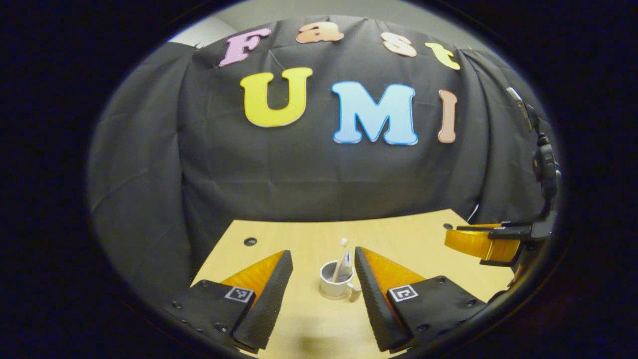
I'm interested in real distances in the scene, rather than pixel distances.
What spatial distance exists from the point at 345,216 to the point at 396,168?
31.6cm

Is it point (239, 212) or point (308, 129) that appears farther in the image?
point (239, 212)

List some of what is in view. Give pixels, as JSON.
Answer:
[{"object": "white cup", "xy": [332, 284]}, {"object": "toothpaste tube", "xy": [347, 260]}, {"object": "wooden table", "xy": [299, 239]}]

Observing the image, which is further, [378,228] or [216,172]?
[216,172]

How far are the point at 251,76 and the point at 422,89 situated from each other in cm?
66.2

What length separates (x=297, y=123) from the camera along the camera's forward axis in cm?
54.0

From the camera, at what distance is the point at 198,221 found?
696 millimetres

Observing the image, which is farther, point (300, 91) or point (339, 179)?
point (339, 179)

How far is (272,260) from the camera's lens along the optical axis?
0.368 feet

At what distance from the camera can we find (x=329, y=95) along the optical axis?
489mm

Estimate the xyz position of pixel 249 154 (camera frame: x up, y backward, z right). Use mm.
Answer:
(126, -595, -282)

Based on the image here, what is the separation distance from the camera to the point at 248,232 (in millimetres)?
537

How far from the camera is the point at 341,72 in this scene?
17.33 inches

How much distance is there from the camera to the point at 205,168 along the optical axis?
0.617 m

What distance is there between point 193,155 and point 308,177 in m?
0.581

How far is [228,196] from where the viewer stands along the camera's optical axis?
65.7 centimetres

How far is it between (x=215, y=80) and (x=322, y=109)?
50.3 cm

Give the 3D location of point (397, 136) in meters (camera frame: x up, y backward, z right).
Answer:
(0.195, -0.531, 0.297)
